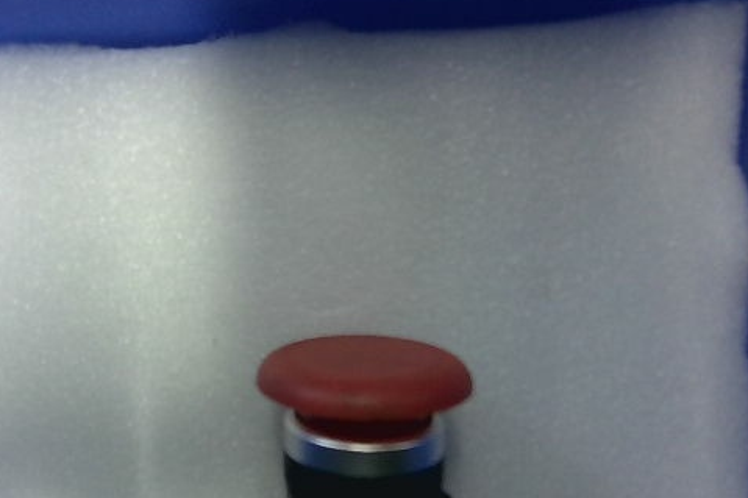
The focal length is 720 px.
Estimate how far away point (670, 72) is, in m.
0.15
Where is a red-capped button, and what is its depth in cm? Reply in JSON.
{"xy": [334, 378], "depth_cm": 12.2}
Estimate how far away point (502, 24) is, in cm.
14.6
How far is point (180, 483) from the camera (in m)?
0.16
